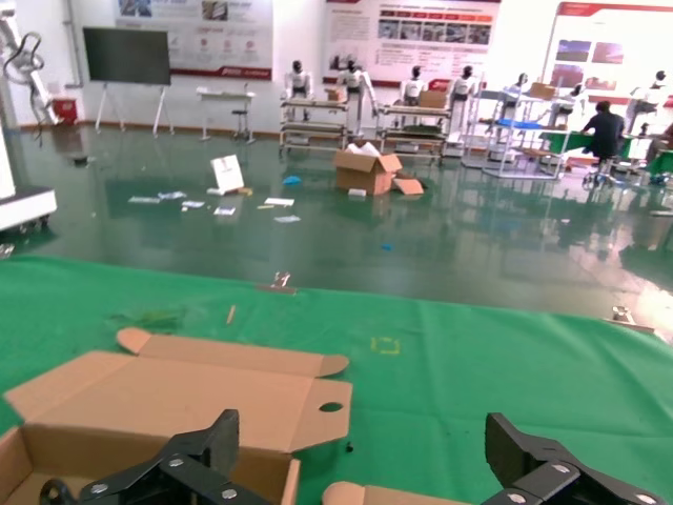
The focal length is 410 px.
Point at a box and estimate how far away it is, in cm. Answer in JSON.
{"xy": [101, 412], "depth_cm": 38.1}
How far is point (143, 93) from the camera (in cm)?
642.1
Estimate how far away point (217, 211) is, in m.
3.79
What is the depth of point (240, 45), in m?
6.04
